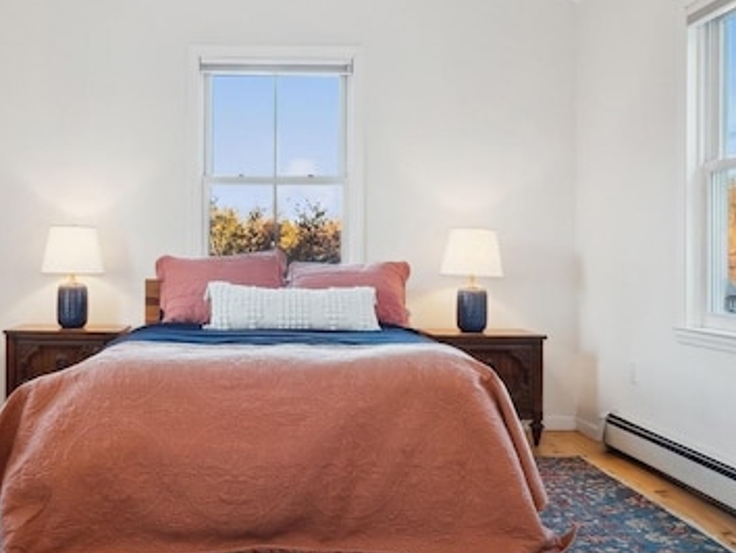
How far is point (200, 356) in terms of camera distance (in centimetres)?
260

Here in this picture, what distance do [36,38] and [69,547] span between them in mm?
2950

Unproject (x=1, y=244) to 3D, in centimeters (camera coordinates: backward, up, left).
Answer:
(-421, 18, 206)

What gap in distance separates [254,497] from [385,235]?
7.33 feet

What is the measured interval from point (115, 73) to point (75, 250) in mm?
1045

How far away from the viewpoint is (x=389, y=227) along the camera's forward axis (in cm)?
447

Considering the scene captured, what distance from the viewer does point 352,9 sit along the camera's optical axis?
4.37m

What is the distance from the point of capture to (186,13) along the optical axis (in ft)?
14.0

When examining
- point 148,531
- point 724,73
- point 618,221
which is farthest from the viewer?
point 618,221

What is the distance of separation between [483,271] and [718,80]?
4.58ft

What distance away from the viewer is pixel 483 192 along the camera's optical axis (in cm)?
452

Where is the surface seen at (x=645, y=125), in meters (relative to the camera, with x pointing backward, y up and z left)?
(-3.88, 0.73, -1.31)

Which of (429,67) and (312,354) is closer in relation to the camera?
(312,354)

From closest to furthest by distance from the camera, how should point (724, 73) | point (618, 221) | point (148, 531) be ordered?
1. point (148, 531)
2. point (724, 73)
3. point (618, 221)

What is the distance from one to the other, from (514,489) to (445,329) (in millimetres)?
1859

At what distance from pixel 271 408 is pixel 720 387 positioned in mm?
1875

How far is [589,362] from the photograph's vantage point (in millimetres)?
4486

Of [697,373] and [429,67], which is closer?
[697,373]

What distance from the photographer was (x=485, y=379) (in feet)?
8.95

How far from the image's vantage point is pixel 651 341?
3878mm

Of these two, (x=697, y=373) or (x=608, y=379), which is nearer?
(x=697, y=373)

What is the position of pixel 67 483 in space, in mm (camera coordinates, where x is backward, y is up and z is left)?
(-2365, -624, 911)

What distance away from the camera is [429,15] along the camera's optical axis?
174 inches
